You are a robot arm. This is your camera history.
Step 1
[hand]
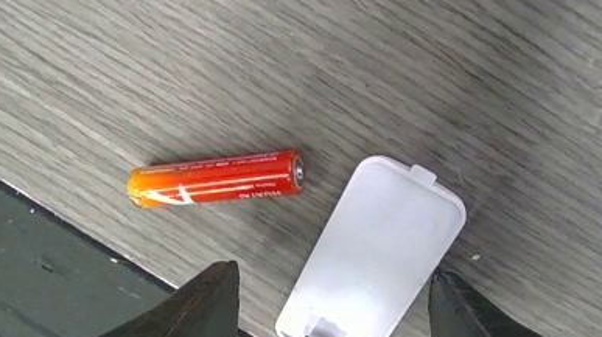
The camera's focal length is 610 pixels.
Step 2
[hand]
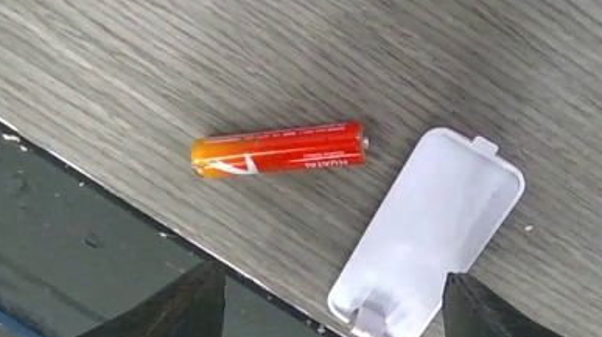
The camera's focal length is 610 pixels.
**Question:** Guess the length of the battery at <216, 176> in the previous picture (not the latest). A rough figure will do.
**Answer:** 4 centimeters

